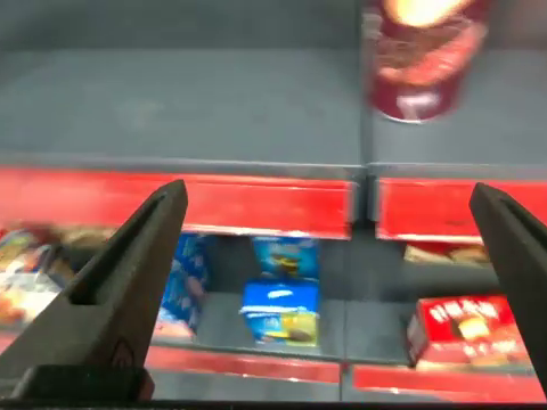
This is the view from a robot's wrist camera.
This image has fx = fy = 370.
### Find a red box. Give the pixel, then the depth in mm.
(466,330), 435 mm

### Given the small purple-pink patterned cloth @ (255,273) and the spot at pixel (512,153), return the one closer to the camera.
no small purple-pink patterned cloth in this image

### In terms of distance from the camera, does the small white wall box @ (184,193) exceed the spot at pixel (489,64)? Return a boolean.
small white wall box not visible

